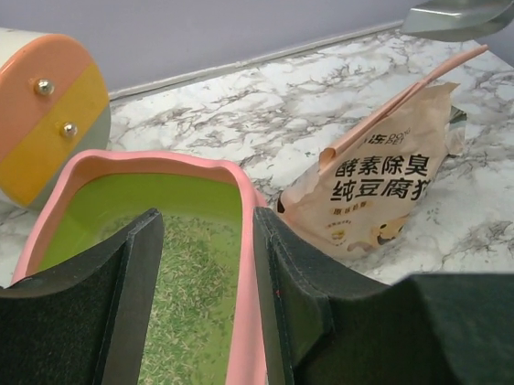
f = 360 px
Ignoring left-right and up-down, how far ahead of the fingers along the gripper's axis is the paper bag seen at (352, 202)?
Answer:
0.136 m
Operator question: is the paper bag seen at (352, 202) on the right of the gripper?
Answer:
Yes
